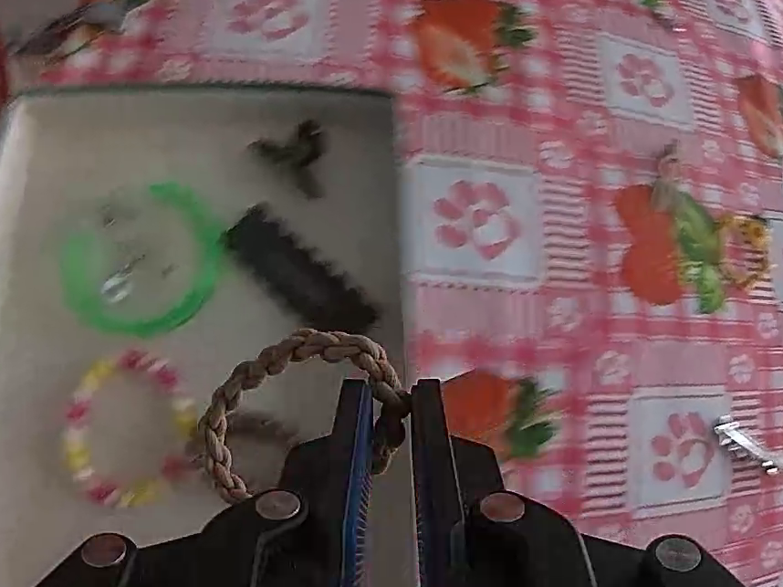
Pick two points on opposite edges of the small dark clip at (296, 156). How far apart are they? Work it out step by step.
Real size ≈ 2.9 cm
Opposite edges: (283, 173), (321, 127)
Apparent size = √((321 - 283)² + (173 - 127)²) = 60 px
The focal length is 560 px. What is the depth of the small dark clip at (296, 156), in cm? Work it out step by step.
Depth = focal length × real size / apparent size = 560 × 2.9 / 60 = 27.1 cm
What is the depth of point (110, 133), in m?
0.272
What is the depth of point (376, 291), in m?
0.267
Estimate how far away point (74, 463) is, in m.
0.212
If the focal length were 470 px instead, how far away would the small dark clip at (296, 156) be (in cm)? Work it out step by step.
Depth = focal length × real size / apparent size = 470 × 2.9 / 60 = 22.7 cm
